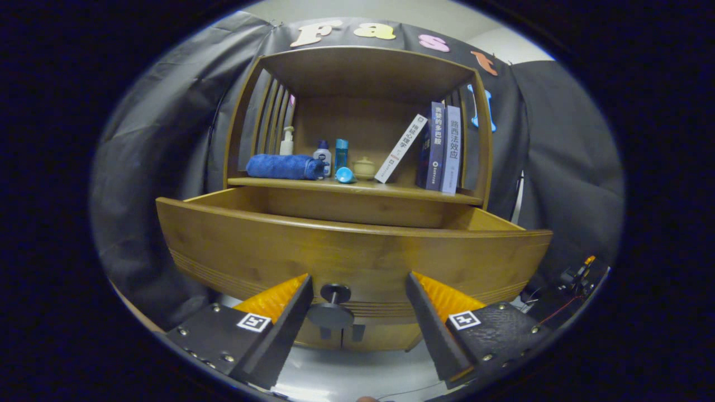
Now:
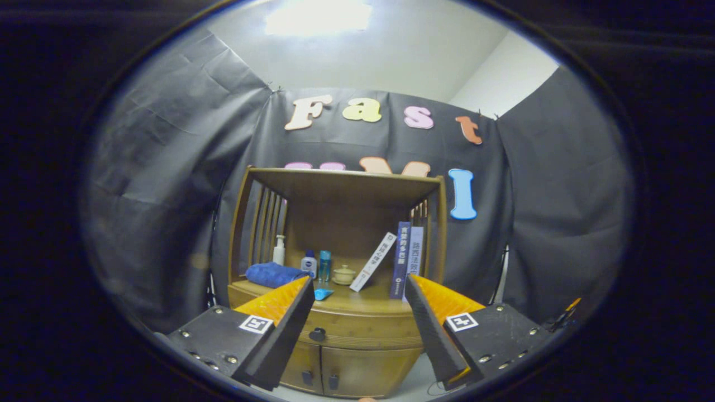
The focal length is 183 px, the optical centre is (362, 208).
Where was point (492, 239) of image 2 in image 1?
[511, 159]
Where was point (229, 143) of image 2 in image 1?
[230, 64]
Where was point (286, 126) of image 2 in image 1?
[291, 44]
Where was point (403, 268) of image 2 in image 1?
[440, 150]
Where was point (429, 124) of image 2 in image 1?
[445, 49]
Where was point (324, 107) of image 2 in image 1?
[333, 28]
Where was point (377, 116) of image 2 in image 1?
[391, 36]
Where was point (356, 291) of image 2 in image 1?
[382, 182]
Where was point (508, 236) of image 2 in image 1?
[524, 163]
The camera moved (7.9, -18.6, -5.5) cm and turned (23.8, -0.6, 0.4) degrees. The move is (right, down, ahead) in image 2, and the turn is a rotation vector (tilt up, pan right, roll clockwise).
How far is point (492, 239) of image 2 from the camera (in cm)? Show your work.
Match in image 1: (511, 159)
Lens distortion: too large to triangulate
Depth by eye ≈ 80.2 cm
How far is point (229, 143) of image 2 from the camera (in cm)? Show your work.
Match in image 1: (230, 64)
Lens distortion: too large to triangulate
Depth by eye ≈ 76.0 cm
